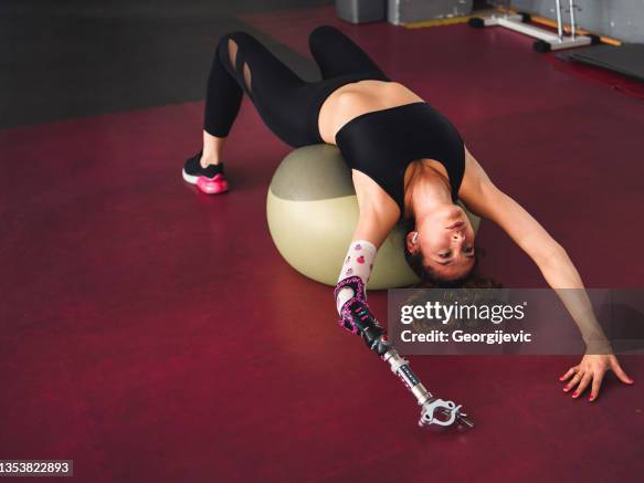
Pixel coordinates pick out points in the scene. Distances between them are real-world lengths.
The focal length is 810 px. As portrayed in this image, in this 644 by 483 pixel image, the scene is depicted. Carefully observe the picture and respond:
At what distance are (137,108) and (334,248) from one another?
1.92 m

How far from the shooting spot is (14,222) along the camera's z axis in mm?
2760

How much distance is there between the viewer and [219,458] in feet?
5.74

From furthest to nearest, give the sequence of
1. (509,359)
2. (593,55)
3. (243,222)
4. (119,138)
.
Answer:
(593,55), (119,138), (243,222), (509,359)

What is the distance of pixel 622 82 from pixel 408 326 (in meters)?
2.40

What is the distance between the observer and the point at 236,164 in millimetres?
3186

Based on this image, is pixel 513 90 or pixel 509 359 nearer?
pixel 509 359

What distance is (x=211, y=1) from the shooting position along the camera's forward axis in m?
5.70

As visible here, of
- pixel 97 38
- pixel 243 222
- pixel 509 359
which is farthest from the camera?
pixel 97 38

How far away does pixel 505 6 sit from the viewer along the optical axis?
512 cm

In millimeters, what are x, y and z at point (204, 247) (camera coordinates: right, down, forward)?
(-376, 18, 2598)

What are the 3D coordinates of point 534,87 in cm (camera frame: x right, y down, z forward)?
(102, -74, 389)

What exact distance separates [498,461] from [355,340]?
54cm

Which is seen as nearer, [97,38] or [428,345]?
[428,345]

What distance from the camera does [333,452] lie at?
1.76m

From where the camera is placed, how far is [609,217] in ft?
8.78

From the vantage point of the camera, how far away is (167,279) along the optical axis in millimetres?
2429

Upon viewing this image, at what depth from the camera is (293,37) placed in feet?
15.7

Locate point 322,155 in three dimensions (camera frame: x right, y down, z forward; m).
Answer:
(0.00, -0.24, 2.29)

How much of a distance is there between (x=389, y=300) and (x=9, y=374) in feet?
3.31

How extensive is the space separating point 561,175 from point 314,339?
1343 millimetres

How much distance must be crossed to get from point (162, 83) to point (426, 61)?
1405mm

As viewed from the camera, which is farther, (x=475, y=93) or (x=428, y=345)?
(x=475, y=93)
